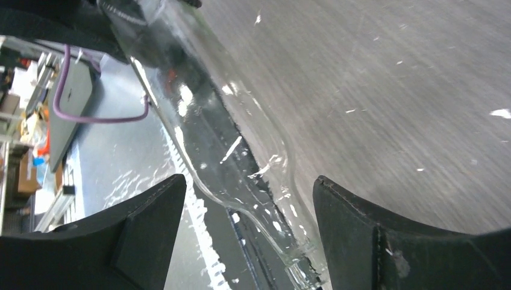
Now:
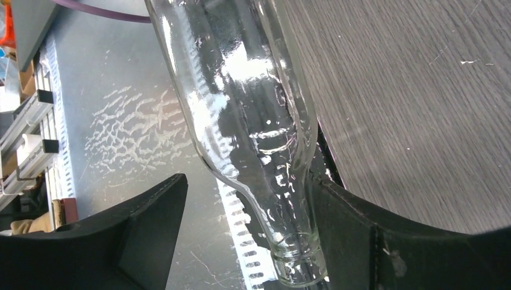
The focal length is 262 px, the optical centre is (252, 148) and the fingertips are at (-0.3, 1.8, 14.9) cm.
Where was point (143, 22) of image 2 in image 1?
[138, 120]
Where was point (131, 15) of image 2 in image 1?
[130, 118]
